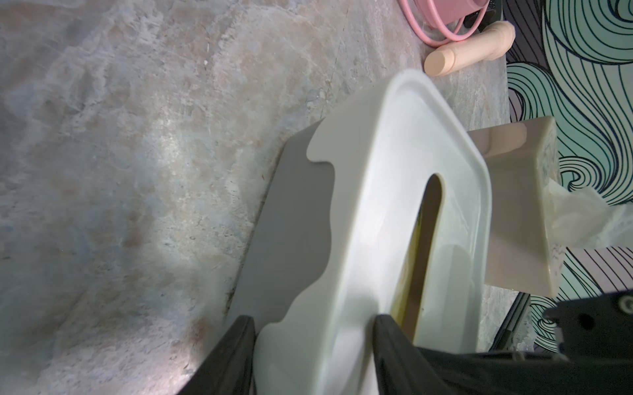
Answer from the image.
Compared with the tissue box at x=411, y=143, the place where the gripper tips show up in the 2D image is lower.
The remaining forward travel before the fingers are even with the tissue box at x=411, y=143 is 4 cm.
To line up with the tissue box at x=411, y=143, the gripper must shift right.
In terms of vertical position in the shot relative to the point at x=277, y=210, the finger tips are further down.
